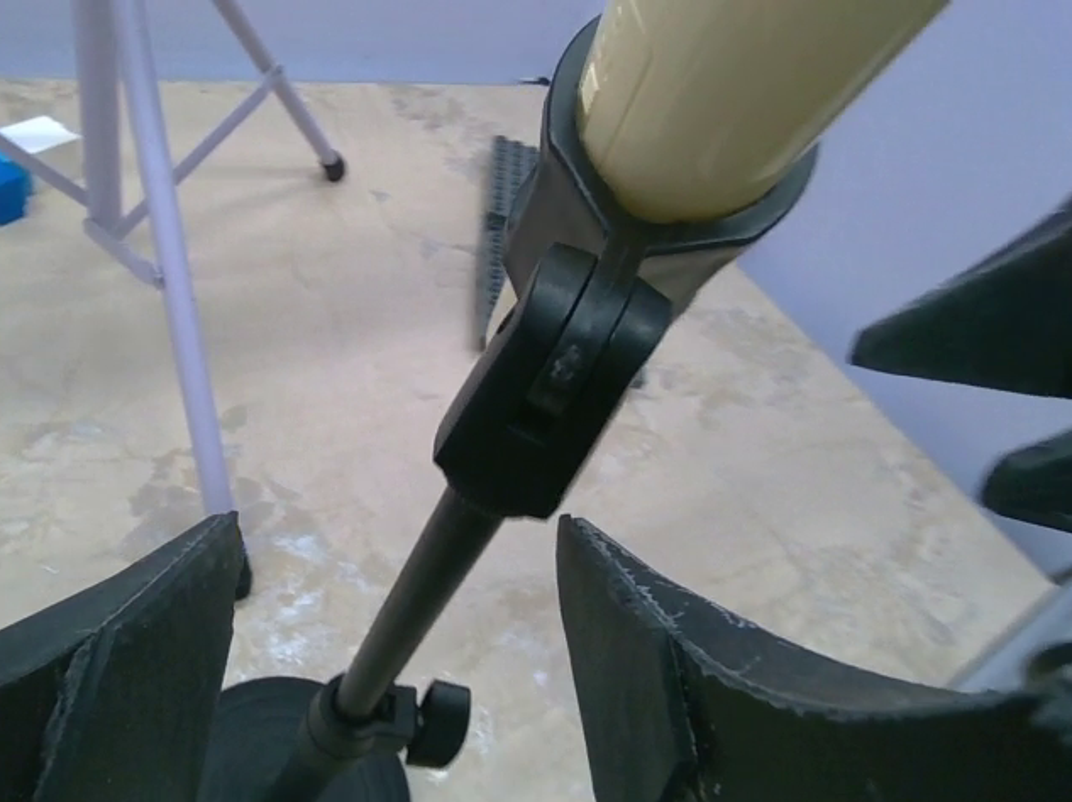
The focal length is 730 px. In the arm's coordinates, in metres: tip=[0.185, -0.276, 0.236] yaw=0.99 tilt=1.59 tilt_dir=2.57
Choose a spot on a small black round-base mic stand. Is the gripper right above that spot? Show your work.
Small black round-base mic stand: at (312, 740)
Where the gripper would land: (329, 674)
Gap right in the picture ~ 0.000 m
Gap up in the picture ~ -0.012 m
Picture right, in the arm's axes = (cos(yaw), sin(yaw)) = (cos(0.99), sin(0.99)) = (0.549, 0.836)
Picture up, in the arm's axes = (-sin(yaw), cos(yaw)) = (-0.836, 0.549)
Move = gap right * picture right + gap up * picture up = 0.000 * (0.549, 0.836) + (-0.012) * (-0.836, 0.549) = (0.010, -0.007) m
New position = tip + move = (0.185, -0.276) + (0.010, -0.007) = (0.195, -0.283) m
Distance to move = sqrt(0.010**2 + (-0.007)**2) = 0.012 m
Lined up (within 0.02 m)? 0.012 < 0.02, so yes
